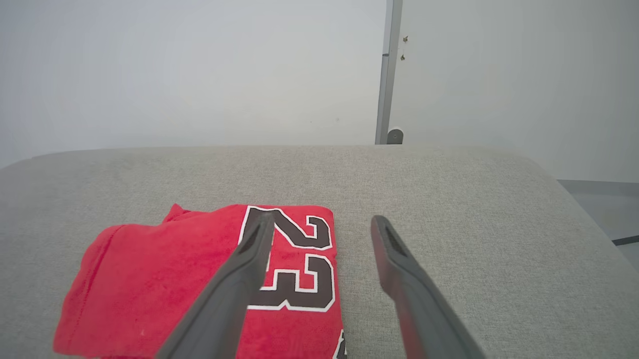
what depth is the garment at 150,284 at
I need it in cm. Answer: 19.5
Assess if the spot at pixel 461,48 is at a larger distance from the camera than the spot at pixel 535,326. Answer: Yes
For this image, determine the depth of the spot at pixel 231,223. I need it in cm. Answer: 22.2
